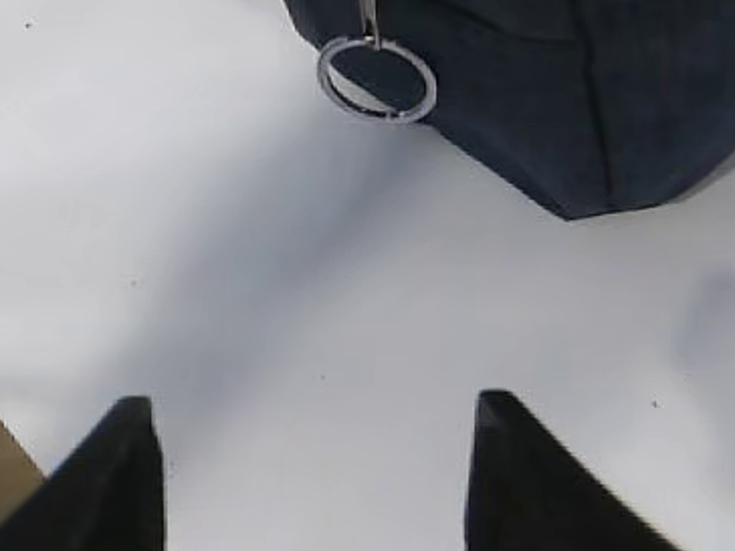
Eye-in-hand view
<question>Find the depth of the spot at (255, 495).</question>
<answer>That's 284 millimetres.</answer>
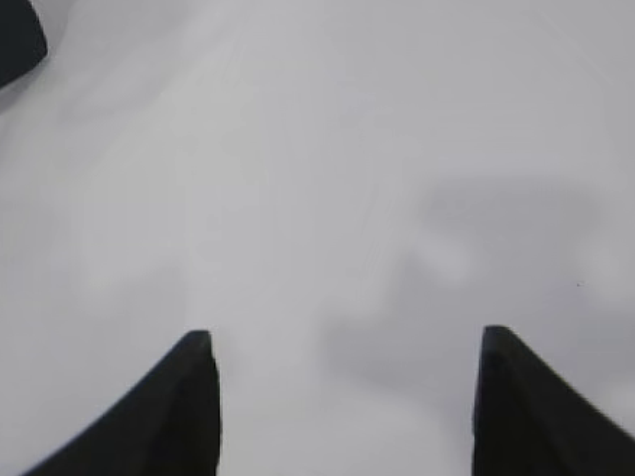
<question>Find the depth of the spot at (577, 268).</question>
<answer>That's 394 millimetres.</answer>
